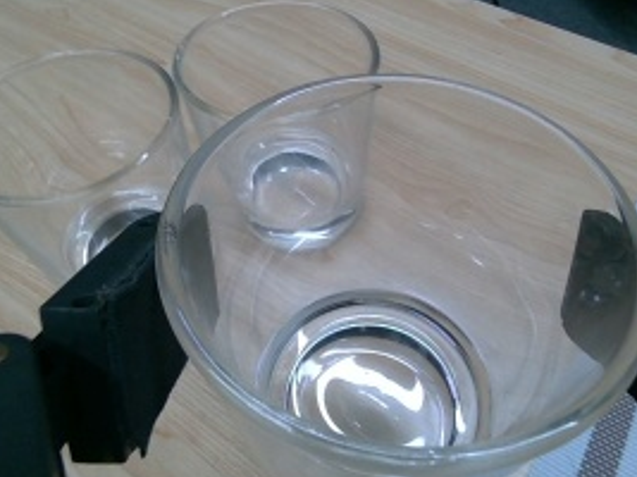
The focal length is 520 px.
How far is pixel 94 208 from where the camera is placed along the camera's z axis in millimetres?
157

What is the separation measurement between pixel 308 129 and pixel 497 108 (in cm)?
3.3

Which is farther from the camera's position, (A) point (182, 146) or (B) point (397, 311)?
(A) point (182, 146)

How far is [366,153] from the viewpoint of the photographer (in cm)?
9.6

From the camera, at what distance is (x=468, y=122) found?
0.301 feet

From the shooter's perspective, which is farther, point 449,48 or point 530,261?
point 449,48

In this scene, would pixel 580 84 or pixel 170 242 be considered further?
pixel 580 84

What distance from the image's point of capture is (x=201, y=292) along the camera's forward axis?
0.085m

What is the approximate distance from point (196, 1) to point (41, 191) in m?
0.212

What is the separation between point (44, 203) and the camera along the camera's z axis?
0.492ft

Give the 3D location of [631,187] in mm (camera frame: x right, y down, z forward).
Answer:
(157, -26, 251)

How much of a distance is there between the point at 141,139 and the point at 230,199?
0.142 m

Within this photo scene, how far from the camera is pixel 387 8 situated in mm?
348

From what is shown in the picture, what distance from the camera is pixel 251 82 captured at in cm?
21.5

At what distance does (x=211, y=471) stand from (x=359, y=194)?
0.128m

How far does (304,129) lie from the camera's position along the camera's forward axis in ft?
0.291

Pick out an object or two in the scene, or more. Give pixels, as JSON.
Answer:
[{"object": "held glass", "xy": [402, 294]}]

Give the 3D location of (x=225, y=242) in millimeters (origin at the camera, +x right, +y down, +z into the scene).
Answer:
(-16, 1, 94)
